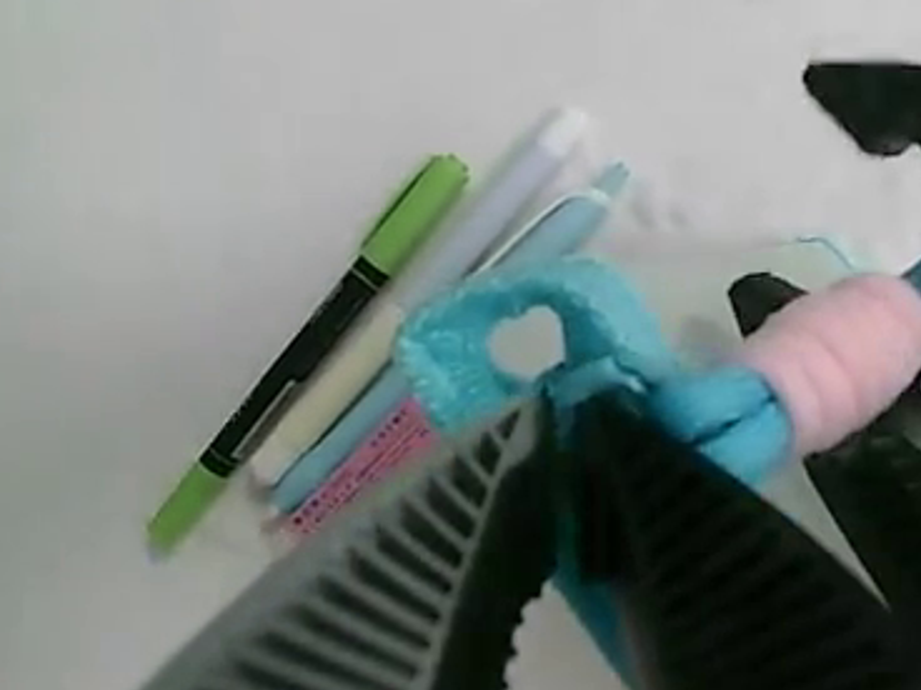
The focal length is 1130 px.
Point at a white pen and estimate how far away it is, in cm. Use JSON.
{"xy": [534, 161], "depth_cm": 34.4}
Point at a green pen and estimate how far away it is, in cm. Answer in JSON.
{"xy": [424, 203], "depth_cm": 34.0}
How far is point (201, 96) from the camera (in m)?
0.37
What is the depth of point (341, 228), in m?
0.35
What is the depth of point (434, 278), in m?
0.34
